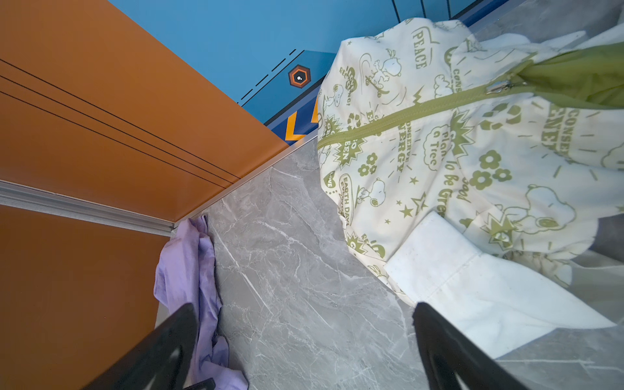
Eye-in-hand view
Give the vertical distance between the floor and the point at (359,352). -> 0.0 inches
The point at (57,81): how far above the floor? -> 15.2 inches
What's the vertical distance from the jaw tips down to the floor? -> 10.2 inches
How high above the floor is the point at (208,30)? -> 10.4 inches
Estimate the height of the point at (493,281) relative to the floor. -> 3.3 inches
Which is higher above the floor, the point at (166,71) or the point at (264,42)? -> the point at (166,71)
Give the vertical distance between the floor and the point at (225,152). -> 3.2 inches
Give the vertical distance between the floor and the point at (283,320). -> 0.0 inches
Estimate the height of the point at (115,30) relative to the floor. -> 13.9 inches
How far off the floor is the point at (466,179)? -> 4.1 inches
